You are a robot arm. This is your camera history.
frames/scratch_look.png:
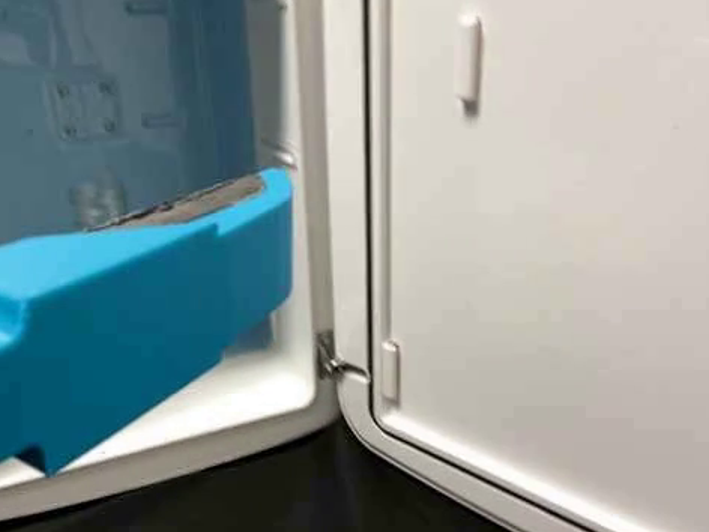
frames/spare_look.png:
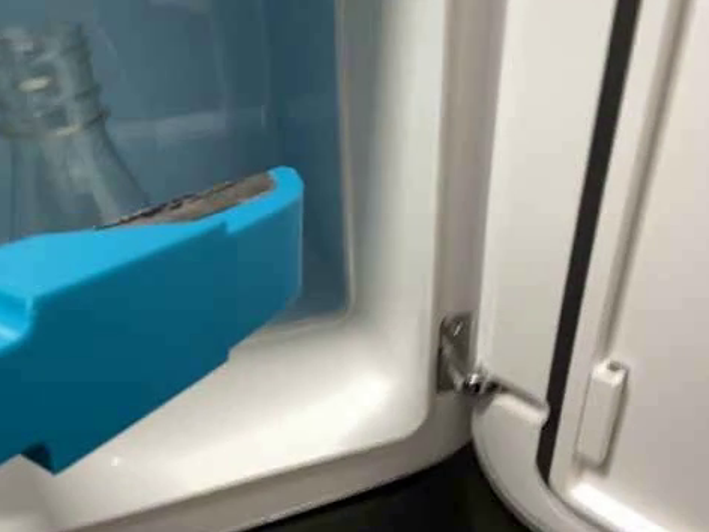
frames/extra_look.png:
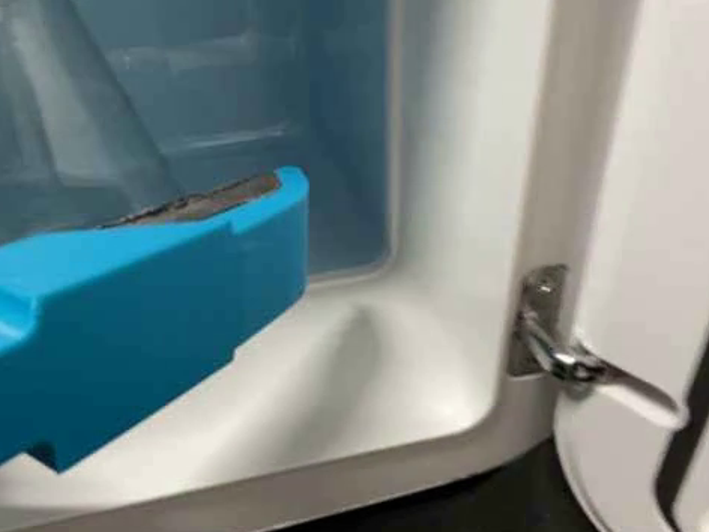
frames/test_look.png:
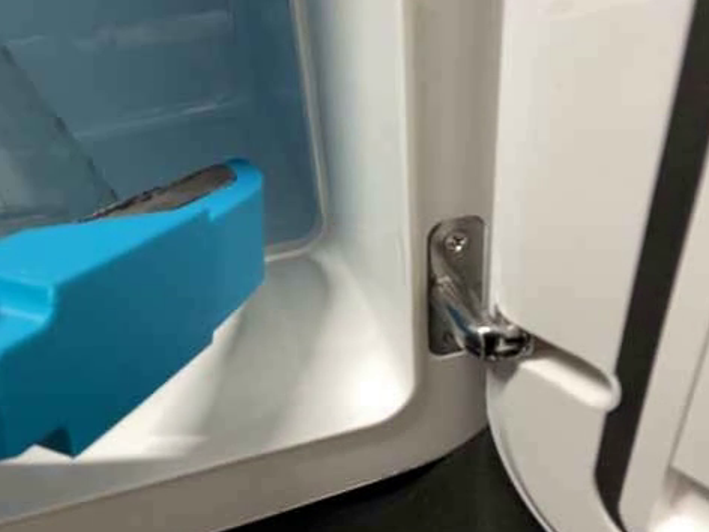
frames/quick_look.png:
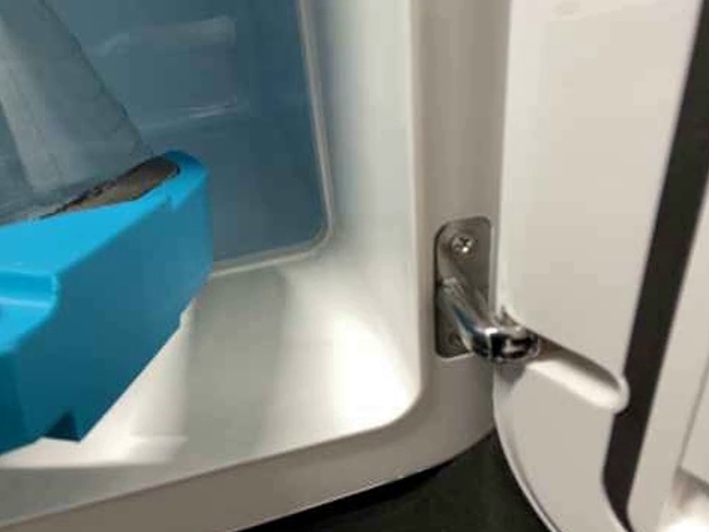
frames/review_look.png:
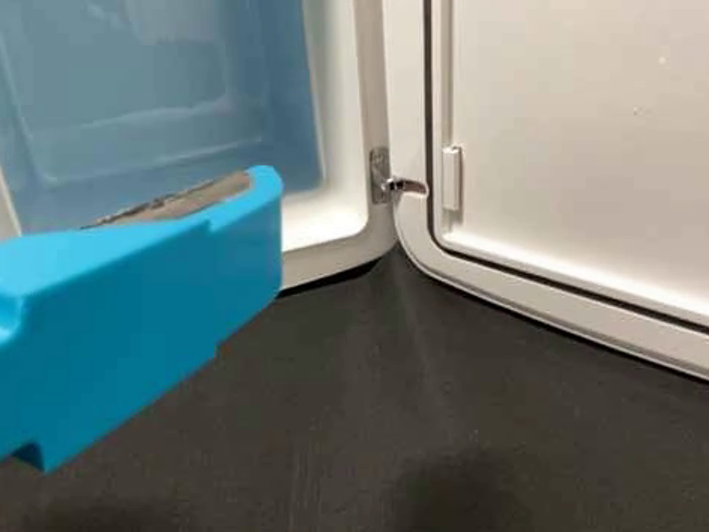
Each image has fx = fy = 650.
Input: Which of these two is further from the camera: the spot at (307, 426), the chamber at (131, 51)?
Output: the chamber at (131, 51)
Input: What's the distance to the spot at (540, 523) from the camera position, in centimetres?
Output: 24.0 cm
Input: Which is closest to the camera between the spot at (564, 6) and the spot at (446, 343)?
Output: the spot at (564, 6)
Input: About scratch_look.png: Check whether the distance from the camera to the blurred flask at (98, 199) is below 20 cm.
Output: nope
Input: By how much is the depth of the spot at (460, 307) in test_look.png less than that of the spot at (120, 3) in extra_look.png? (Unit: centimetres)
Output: 15.1 cm
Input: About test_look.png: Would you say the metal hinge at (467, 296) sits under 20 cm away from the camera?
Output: yep
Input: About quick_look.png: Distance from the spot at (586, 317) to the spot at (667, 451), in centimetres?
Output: 2.5 cm
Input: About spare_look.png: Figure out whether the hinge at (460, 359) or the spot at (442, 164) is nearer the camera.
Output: the spot at (442, 164)
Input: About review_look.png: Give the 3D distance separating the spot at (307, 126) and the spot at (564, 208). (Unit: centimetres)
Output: 21.2 cm
